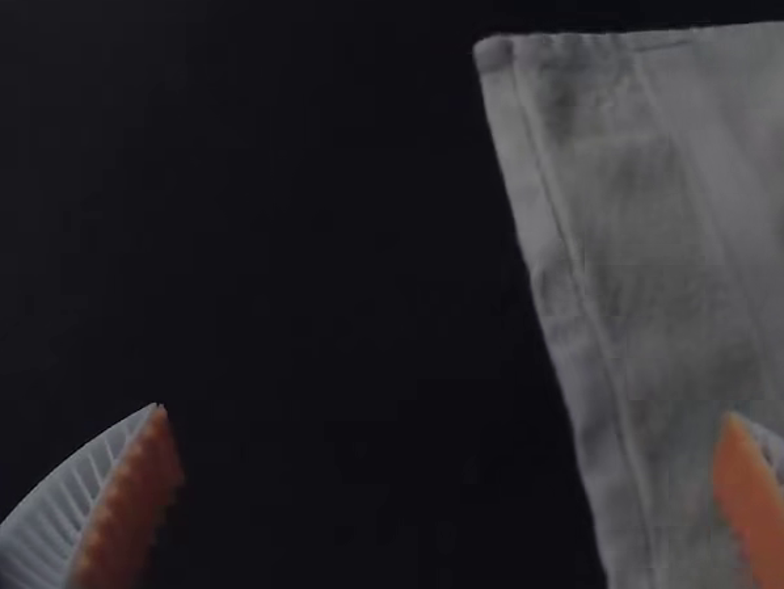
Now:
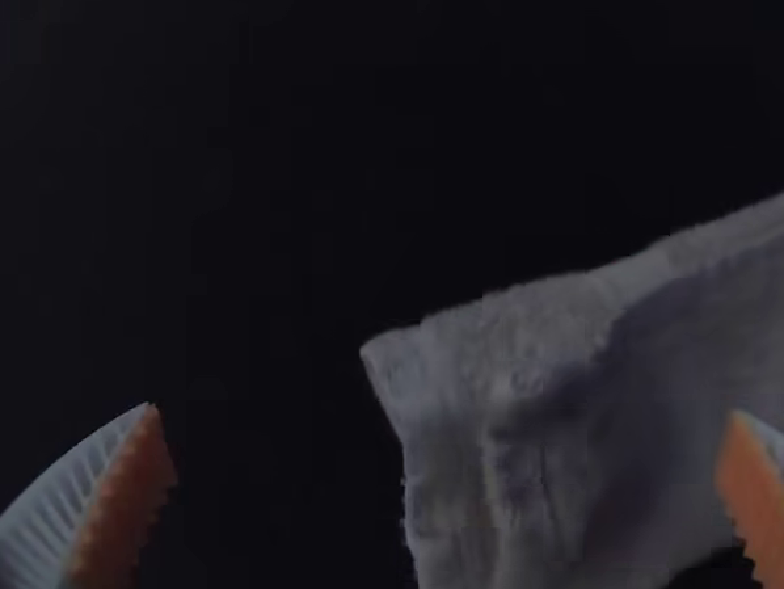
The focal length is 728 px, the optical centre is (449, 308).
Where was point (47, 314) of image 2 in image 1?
[252, 500]
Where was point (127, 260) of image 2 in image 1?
[347, 456]
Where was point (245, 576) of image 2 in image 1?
out of view
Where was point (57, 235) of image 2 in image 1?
[261, 414]
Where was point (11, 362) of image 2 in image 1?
[207, 544]
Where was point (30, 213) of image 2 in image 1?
[227, 381]
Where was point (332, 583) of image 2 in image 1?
out of view
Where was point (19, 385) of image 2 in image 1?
[217, 568]
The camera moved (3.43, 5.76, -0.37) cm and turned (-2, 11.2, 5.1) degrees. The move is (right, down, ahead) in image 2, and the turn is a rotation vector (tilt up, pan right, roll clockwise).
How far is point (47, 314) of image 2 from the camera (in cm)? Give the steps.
Match in image 1: (252, 500)
Lens distortion: too large to triangulate
Depth ≈ 20.1 cm
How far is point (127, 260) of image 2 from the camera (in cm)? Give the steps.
Match in image 1: (347, 456)
Lens distortion: too large to triangulate
Depth ≈ 21.1 cm
